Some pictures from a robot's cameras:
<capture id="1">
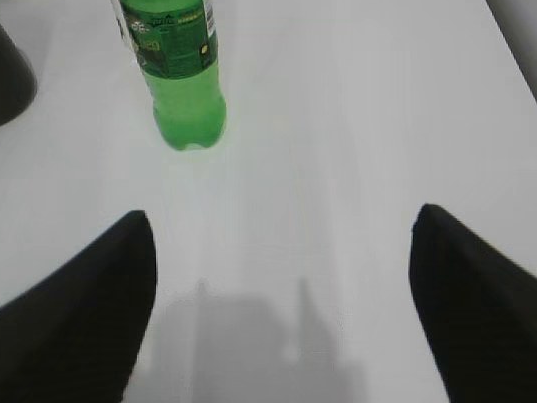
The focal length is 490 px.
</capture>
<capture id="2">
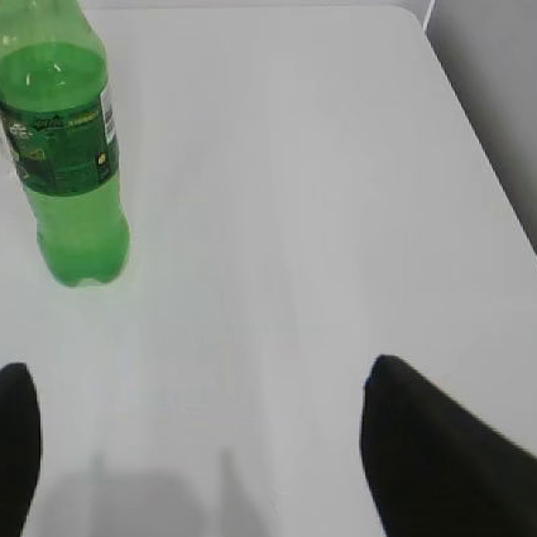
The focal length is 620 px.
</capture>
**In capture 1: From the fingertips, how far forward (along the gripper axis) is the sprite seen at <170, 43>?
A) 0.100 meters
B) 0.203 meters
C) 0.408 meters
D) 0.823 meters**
B

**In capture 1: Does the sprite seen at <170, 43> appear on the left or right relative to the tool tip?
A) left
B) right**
A

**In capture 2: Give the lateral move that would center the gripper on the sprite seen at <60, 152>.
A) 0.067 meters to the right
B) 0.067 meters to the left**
B

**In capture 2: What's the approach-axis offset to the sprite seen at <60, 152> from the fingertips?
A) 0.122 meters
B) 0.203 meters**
B

